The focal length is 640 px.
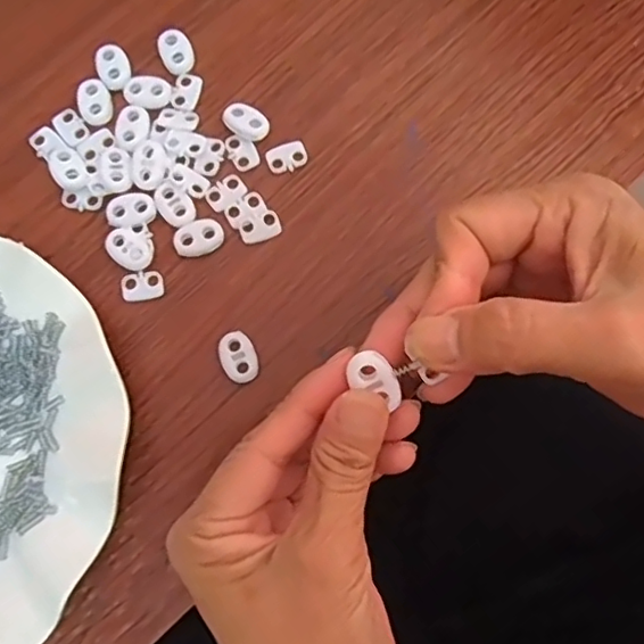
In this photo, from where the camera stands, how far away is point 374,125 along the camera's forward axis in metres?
0.30

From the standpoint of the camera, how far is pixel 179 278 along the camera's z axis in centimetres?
29.2

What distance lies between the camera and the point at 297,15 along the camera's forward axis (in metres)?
0.32

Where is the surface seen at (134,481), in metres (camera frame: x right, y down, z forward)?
(-0.081, 0.069, 0.275)

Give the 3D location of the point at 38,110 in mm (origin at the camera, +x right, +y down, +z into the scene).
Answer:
(-137, -102, 309)

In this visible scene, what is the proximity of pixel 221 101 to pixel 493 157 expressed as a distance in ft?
0.44

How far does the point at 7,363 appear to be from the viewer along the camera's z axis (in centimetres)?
27.5

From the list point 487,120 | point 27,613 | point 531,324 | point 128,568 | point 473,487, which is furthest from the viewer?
point 473,487

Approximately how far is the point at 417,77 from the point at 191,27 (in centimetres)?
11.4

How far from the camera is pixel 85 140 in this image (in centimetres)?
30.5

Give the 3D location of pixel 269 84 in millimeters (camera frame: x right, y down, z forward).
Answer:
(-26, -115, 310)

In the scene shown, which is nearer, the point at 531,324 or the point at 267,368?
the point at 531,324

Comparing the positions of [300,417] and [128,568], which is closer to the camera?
[300,417]

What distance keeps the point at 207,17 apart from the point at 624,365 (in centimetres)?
25.9

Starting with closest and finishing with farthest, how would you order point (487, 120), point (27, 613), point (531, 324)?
1. point (531, 324)
2. point (27, 613)
3. point (487, 120)

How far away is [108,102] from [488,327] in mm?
219

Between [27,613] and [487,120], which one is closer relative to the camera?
[27,613]

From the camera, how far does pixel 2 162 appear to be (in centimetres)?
31.1

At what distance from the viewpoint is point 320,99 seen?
30.8 centimetres

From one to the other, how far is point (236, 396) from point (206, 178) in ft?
0.34

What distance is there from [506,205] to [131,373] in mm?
176

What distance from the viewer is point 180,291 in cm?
29.2

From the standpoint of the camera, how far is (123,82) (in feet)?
1.01
